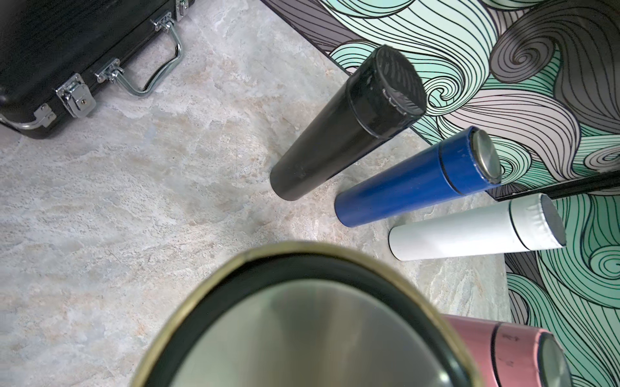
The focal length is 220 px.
<question>distance camera the point at (x=293, y=125)
A rough figure will do.</question>
<answer>approximately 16 inches</answer>
<question>distance from camera to the point at (x=201, y=197)? A rough figure will do.</question>
<answer>approximately 11 inches</answer>
<question>Of the point at (x=418, y=268) and the point at (x=193, y=105), which one is farther from the camera?</question>
<answer>the point at (x=418, y=268)</answer>
